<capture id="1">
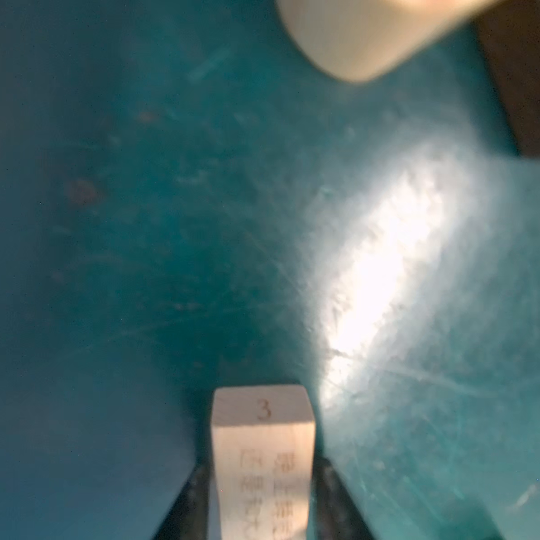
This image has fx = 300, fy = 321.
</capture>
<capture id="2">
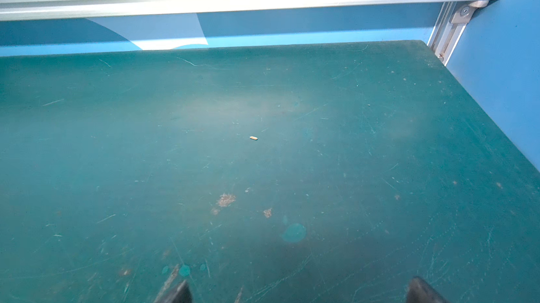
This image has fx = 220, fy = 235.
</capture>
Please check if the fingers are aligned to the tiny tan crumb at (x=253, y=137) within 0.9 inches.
No.
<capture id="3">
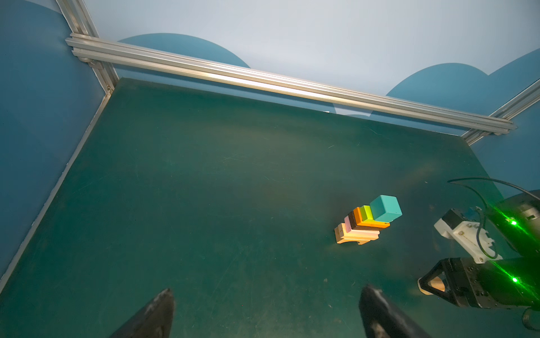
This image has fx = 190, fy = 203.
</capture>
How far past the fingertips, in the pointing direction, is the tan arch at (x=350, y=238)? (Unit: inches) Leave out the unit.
9
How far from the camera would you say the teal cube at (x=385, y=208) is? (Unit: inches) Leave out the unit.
12
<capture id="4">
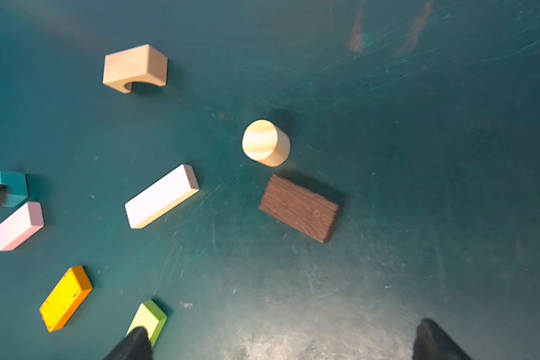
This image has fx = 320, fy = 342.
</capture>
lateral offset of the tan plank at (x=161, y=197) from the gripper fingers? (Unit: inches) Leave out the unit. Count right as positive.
-4
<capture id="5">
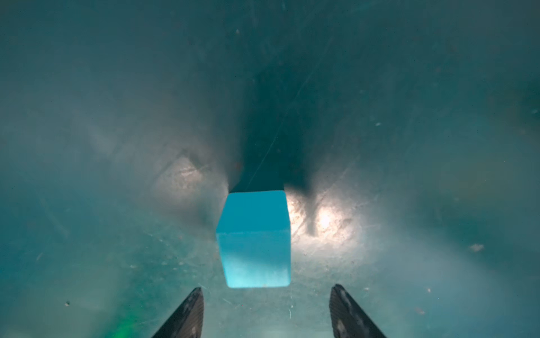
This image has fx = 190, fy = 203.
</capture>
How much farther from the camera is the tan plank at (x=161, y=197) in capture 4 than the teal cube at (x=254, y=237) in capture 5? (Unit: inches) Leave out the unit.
9
